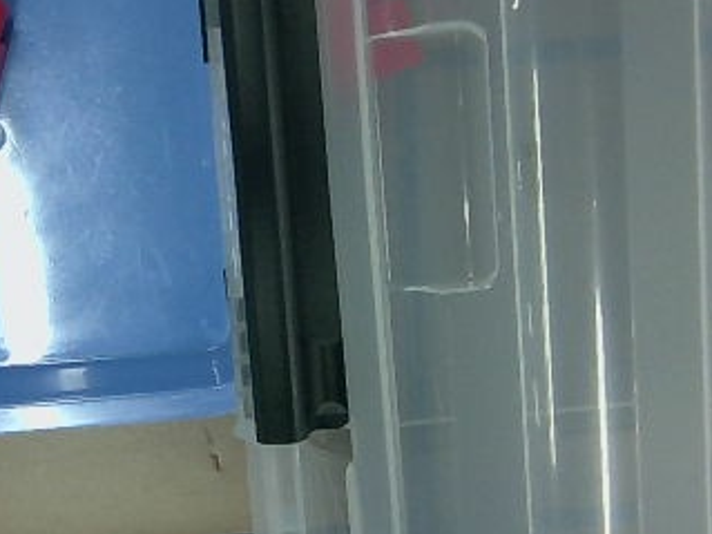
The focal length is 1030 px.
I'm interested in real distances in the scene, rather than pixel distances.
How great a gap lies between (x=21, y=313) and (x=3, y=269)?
23 millimetres

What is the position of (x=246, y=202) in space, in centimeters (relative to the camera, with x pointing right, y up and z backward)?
(-3.4, 2.0, -31.6)

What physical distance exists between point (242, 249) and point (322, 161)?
37mm

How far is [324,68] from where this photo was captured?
0.314m

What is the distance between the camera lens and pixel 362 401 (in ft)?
1.082

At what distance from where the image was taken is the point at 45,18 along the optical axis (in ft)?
1.515

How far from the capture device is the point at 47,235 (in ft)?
1.580

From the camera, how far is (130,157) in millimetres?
480

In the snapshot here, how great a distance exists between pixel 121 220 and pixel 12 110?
0.238 feet

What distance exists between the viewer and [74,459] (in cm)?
50.7

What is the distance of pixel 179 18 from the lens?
1.546 feet

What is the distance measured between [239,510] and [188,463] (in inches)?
1.42

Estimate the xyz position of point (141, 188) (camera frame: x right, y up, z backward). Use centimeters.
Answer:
(-10.2, 3.7, -48.4)

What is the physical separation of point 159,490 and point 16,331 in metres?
0.107

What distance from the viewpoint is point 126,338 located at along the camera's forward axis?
19.59 inches

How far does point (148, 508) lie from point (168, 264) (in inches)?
4.93

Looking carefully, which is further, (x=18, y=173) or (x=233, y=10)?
(x=18, y=173)

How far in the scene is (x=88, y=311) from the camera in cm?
49.2

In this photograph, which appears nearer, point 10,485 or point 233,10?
point 233,10

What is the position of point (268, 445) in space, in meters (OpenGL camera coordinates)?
(-0.028, -0.057, -0.332)
